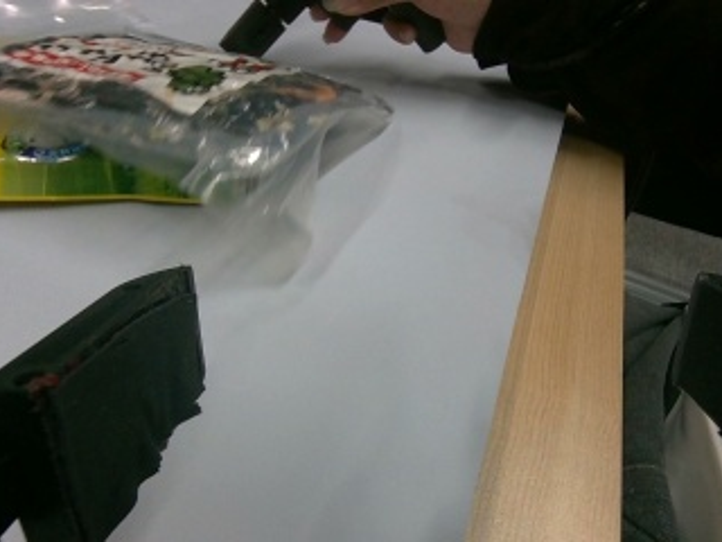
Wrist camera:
the spot at (542, 125) distance to camera: 356 millimeters
the wooden table at (558, 339) distance to camera: 223 millimeters
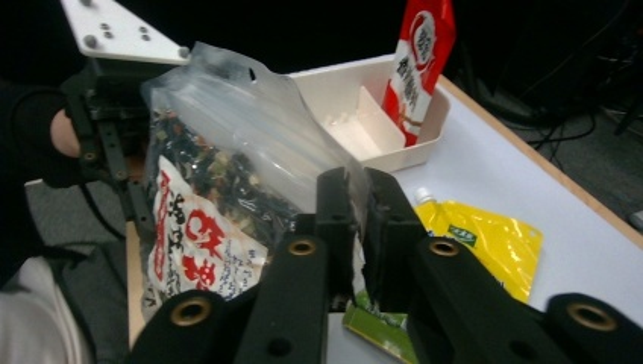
the spot at (466, 78) distance to camera: 1523 millimeters
the spot at (449, 164) distance to camera: 465 millimeters
